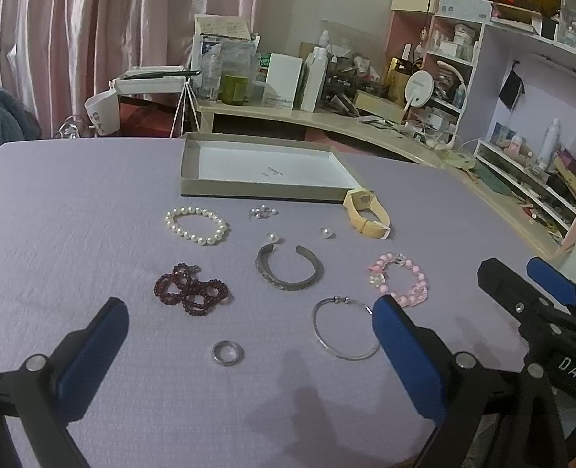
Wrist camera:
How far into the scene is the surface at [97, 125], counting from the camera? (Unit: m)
0.622 m or so.
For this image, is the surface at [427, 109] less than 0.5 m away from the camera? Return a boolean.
False
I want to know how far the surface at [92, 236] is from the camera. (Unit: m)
The depth is 0.279 m.
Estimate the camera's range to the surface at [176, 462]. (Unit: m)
0.140 m from the camera.
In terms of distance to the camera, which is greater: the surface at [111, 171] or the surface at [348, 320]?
The surface at [111, 171] is the farther one.
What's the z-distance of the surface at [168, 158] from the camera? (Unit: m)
Approximately 0.463 m.
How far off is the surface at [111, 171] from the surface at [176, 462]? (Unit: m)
Roughly 0.416 m.
